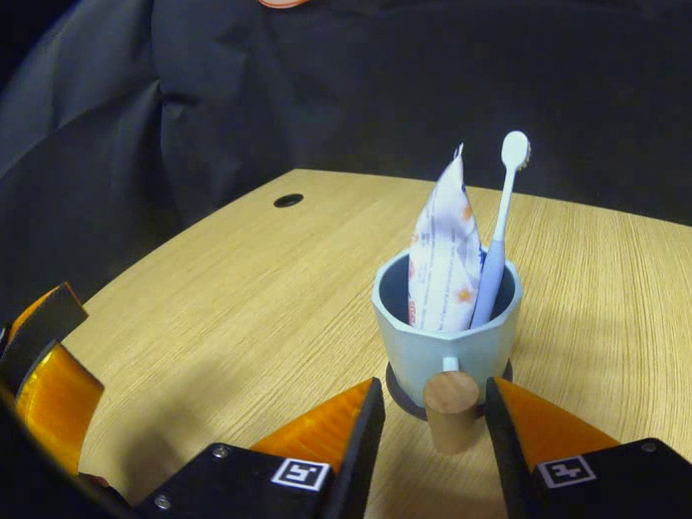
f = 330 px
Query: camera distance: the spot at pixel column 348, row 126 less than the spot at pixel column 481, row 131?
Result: No.
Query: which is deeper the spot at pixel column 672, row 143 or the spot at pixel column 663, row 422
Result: The spot at pixel column 672, row 143.
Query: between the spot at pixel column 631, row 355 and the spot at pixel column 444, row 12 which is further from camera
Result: The spot at pixel column 444, row 12.
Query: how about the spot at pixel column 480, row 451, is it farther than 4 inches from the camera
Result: Yes.
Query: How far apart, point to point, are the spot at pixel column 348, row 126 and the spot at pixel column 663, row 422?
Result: 22.9 inches.
